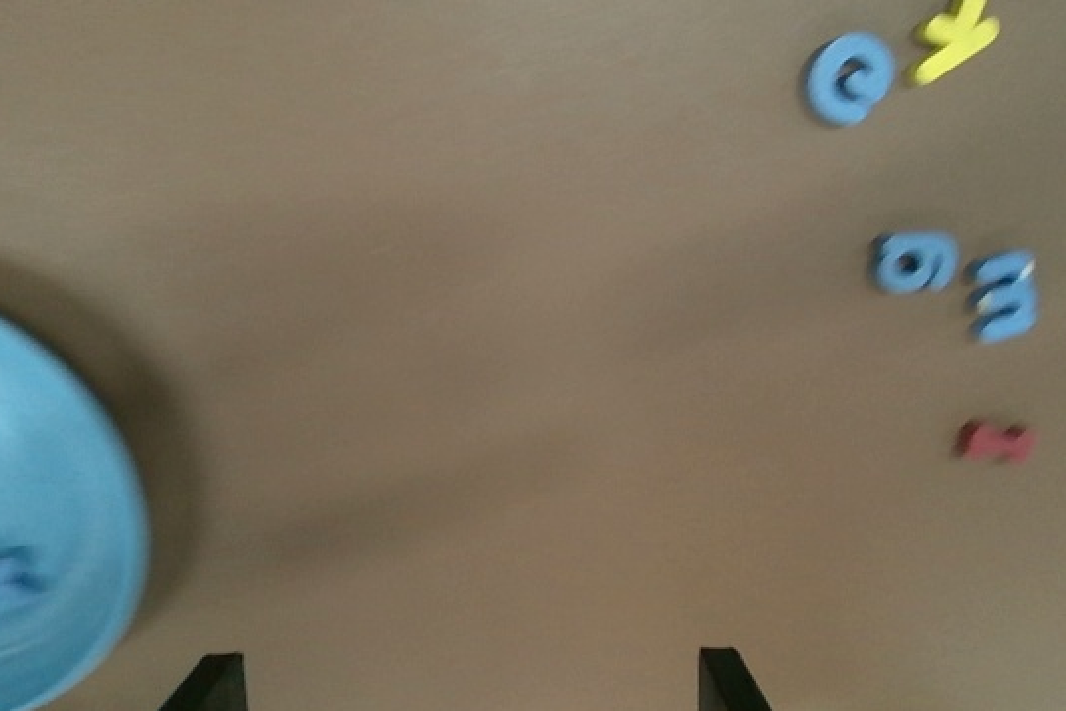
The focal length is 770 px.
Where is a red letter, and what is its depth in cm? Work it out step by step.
Pixel: (995, 441)
Opposite edges: (959, 438), (1032, 445)
Apparent size = sqrt((1032 - 959)^2 + (445 - 438)^2) = 73 px
Actual size: about 3.5 cm
Depth = focal length * actual size / apparent size = 770 * 3.5 / 73 = 36.9 cm
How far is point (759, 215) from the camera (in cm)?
31.4
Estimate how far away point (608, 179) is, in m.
0.303
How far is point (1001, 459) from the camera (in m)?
0.365
